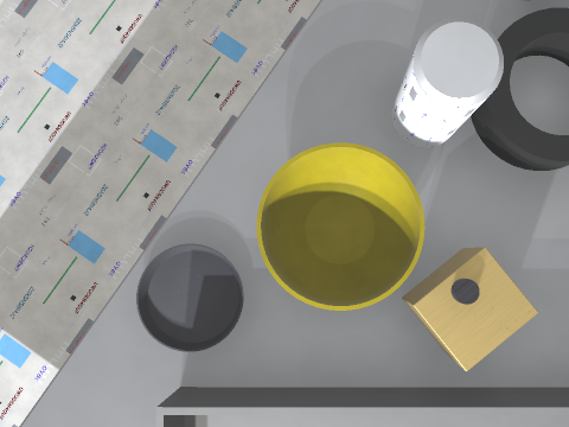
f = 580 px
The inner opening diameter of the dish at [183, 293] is 8.0 cm.
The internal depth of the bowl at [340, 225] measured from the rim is 5.2 cm.
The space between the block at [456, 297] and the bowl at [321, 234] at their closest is 1.3 cm.
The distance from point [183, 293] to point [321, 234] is 11.8 cm.
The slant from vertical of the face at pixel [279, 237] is 30 deg.
